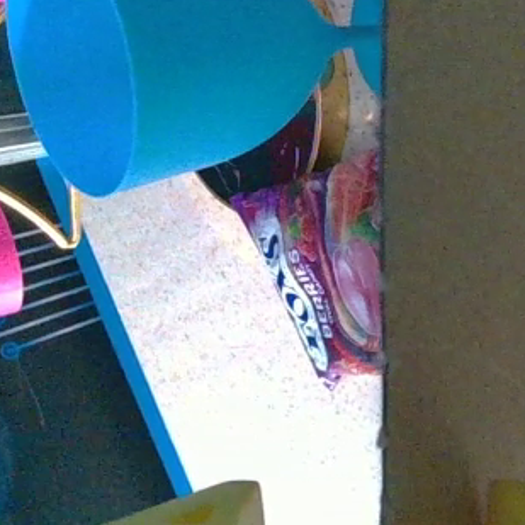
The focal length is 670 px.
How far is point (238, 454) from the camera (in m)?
0.569
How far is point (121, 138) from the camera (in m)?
0.219
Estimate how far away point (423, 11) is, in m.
0.083
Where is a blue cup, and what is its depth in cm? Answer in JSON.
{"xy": [167, 51], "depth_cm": 18.6}
